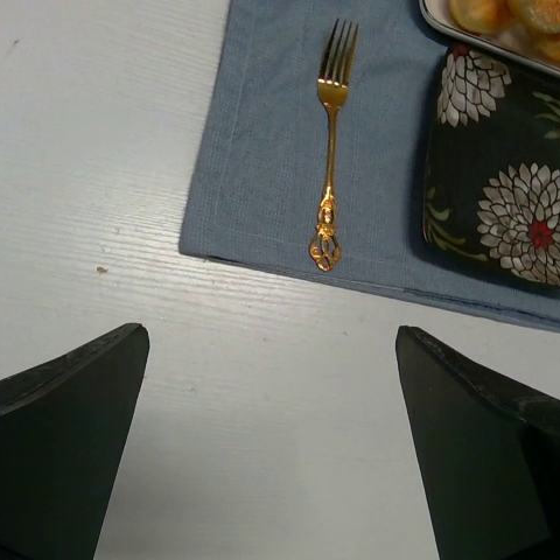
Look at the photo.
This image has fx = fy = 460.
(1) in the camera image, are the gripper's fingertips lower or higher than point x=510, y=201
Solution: In the camera image, the gripper's fingertips appear lower than point x=510, y=201.
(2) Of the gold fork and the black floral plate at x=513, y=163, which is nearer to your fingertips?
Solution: The gold fork — that one's closer.
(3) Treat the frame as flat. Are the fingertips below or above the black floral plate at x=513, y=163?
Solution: In the frame, the fingertips are below the black floral plate at x=513, y=163.
